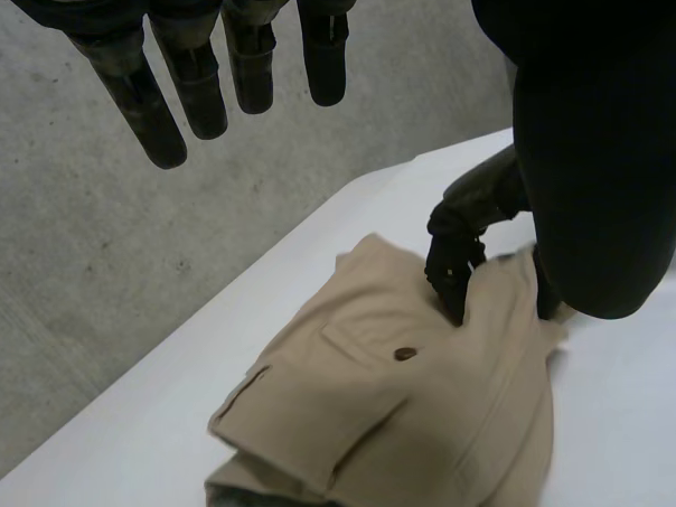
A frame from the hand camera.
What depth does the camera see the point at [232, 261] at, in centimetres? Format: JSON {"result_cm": 77.7}
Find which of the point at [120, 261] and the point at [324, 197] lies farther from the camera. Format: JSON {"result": "point at [324, 197]"}
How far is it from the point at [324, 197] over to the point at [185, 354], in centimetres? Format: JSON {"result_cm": 46.7}
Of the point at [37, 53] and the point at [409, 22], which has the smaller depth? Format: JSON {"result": "point at [37, 53]"}
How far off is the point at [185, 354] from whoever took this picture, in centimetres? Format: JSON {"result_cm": 57.8}
